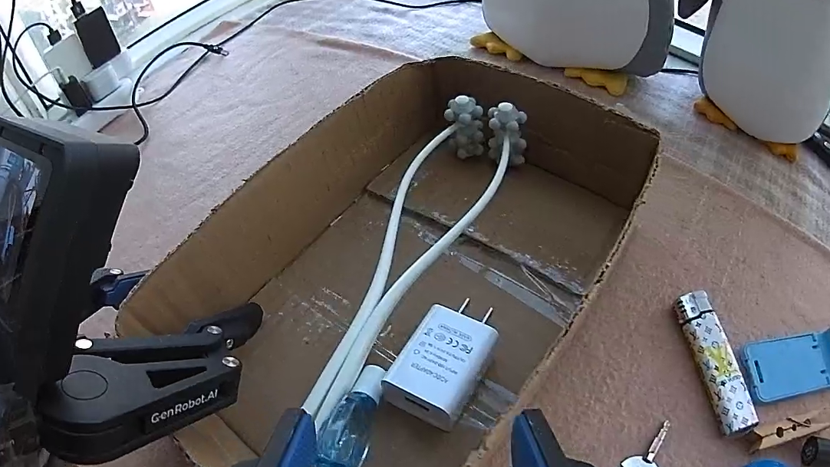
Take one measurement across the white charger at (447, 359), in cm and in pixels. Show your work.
Physical size ~ 3.6 cm
Edges: (408, 339), (480, 377)
Size in pixels = sqrt((480 - 408)**2 + (377 - 339)**2) = 81 px
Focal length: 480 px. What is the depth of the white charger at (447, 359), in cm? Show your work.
Distance from the camera = focal length * physical size / size in pixels = 480 * 3.6 / 81 = 21.3 cm
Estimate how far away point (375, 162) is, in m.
0.297
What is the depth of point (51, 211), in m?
0.100
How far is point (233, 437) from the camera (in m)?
0.215
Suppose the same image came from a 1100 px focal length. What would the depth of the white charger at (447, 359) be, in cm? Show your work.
Distance from the camera = focal length * physical size / size in pixels = 1100 * 3.6 / 81 = 48.9 cm
